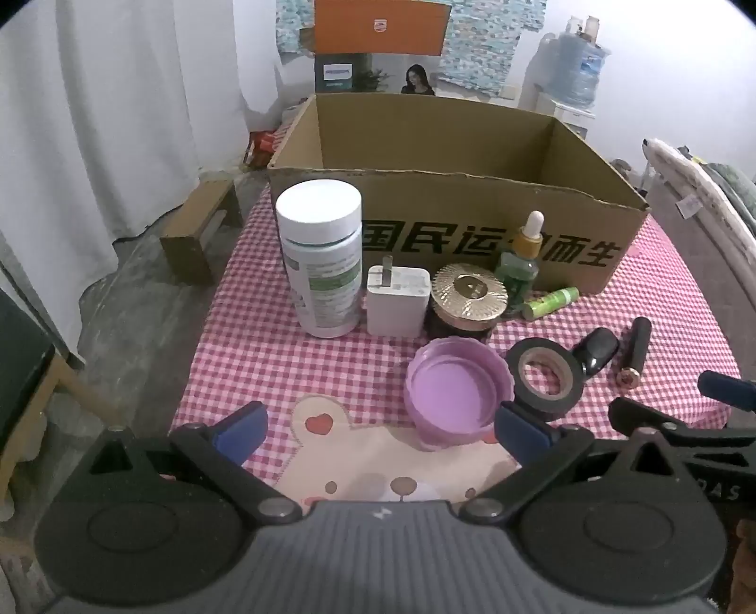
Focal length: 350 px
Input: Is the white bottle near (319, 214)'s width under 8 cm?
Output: Yes
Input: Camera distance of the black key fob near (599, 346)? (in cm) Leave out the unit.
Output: 24.9
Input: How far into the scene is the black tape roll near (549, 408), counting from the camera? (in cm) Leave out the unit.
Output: 21.9
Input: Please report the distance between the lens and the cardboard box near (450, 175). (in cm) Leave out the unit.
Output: 20.9
